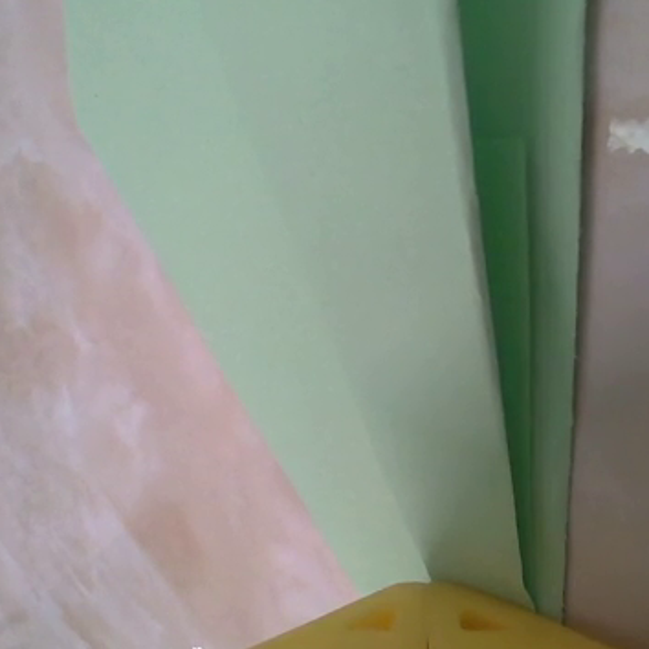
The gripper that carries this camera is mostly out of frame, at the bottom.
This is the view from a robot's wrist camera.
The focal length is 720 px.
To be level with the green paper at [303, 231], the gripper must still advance 2 cm.
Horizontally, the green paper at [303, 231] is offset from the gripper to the left.
